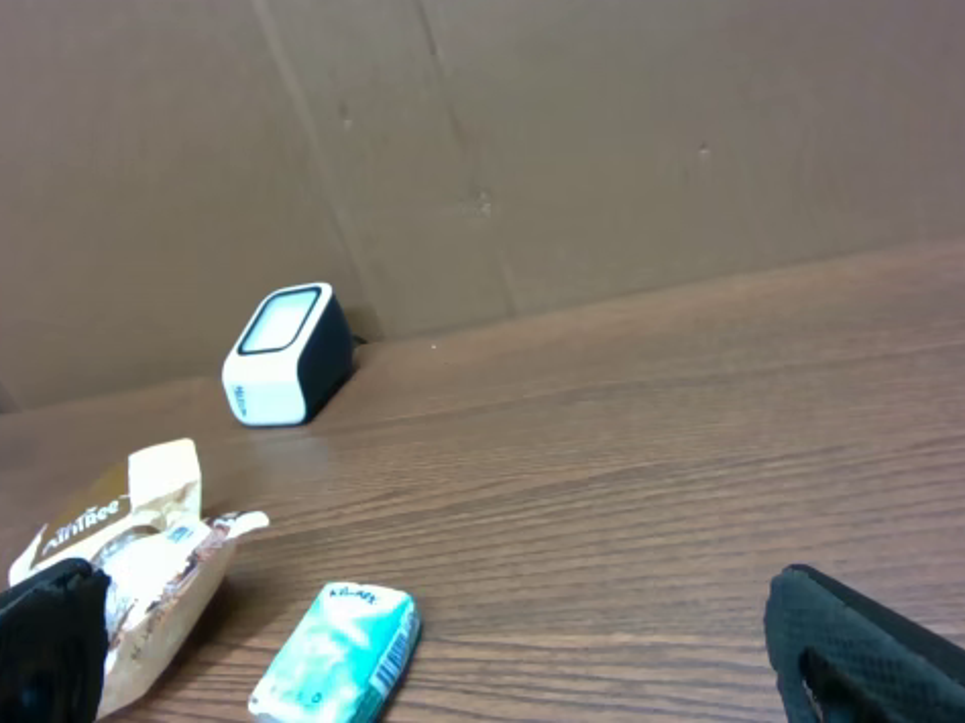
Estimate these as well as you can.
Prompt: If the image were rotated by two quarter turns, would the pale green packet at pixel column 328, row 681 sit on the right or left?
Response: right

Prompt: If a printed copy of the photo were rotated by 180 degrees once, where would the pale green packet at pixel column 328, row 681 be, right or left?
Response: right

